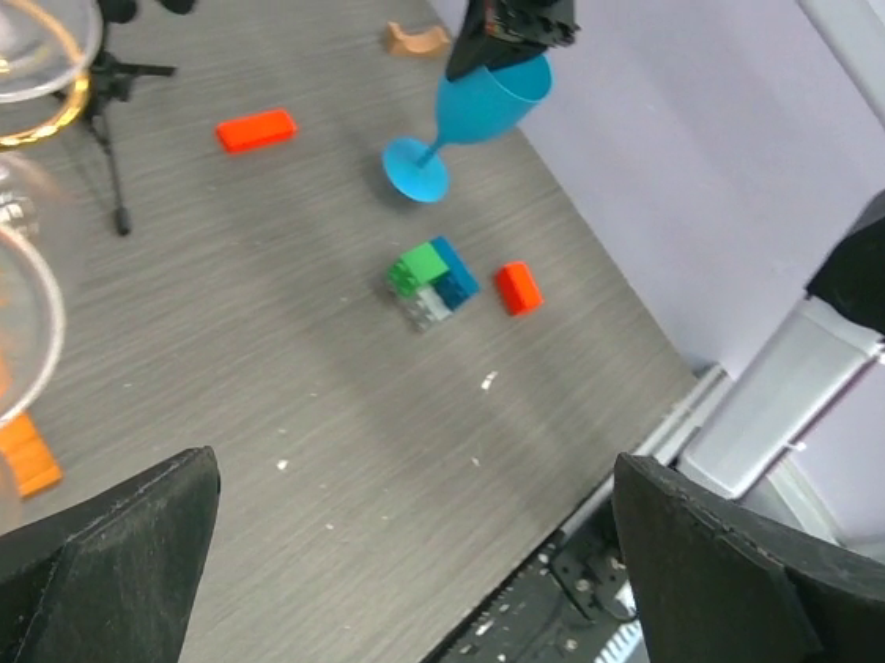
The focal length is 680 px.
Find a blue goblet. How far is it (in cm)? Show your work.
Location: (482, 103)
Opposite edges: (439, 90), (486, 139)
Size in pixels = sqrt((486 - 439)^2 + (139 - 90)^2) = 68 px
Actual size: about 5.6 cm
Distance from the camera = focal length * actual size / size in pixels = 680 * 5.6 / 68 = 56.0 cm
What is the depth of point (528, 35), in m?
0.491
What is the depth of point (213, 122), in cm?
63.9
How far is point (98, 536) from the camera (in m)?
0.094
